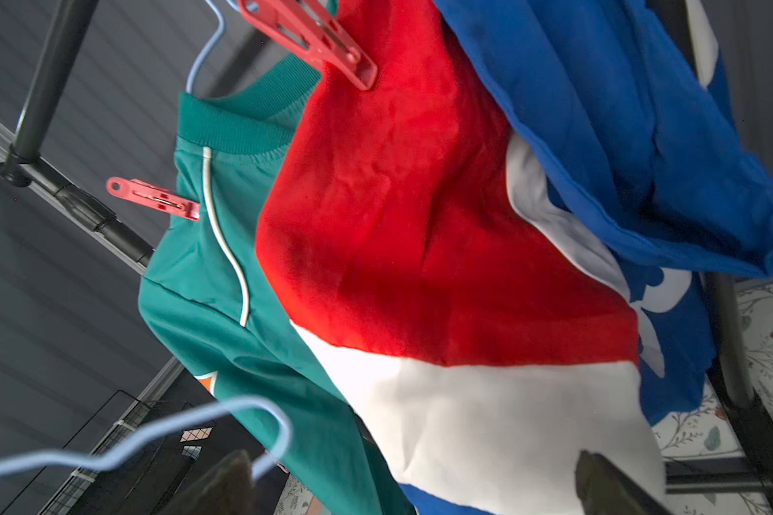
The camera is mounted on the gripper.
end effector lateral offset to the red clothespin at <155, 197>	Left: 19 centimeters.
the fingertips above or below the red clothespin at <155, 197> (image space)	Below.
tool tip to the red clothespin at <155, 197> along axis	17 centimeters.
